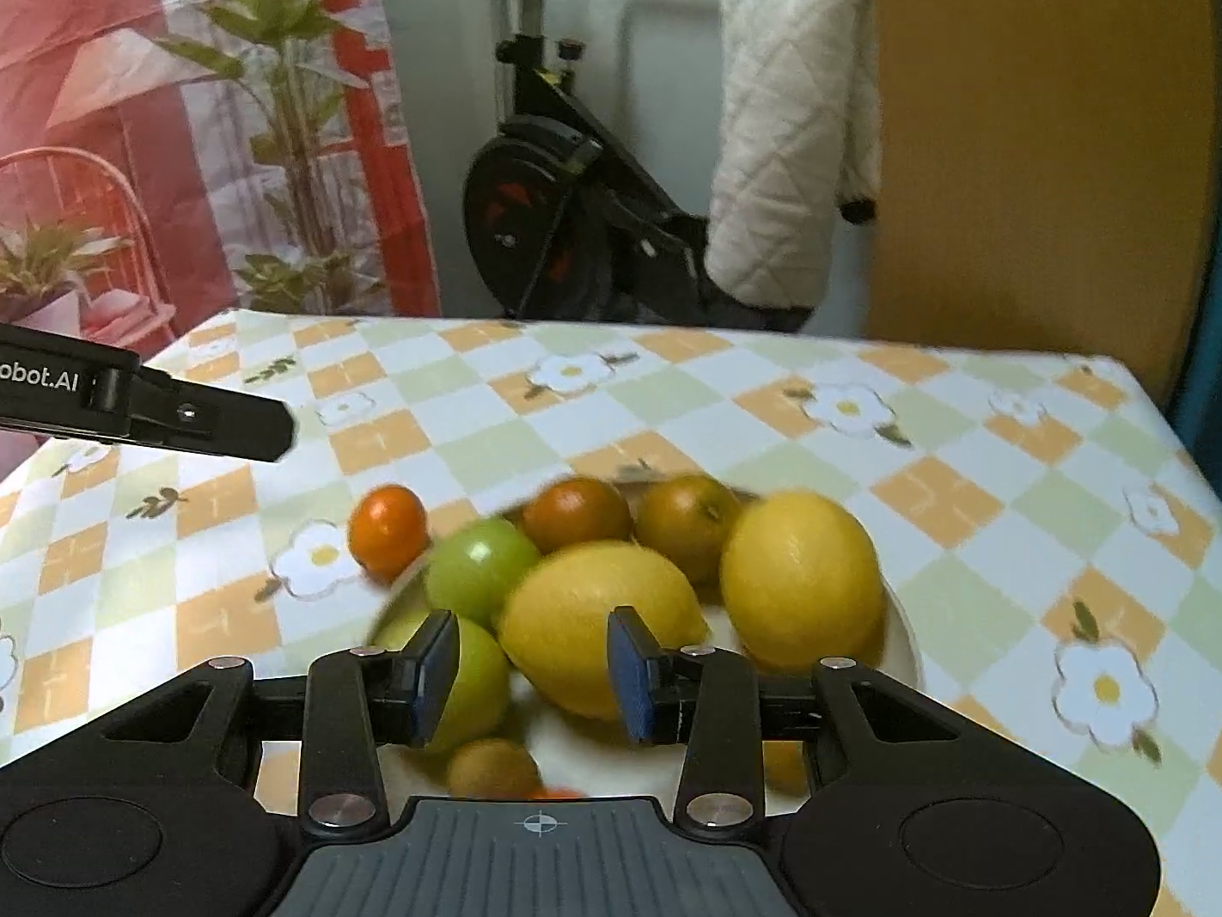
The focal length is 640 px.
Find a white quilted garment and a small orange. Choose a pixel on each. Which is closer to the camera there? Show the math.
White quilted garment: at (803, 121), depth ≈ 58.7 cm
Small orange: at (387, 528), depth ≈ 27.9 cm
Depths: 27.9 < 58.7
Closer to the camera: small orange
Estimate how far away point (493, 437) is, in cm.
37.2
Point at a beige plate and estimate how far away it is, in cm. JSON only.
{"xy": [588, 757], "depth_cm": 20.1}
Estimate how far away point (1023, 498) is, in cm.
26.1
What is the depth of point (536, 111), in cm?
112.5
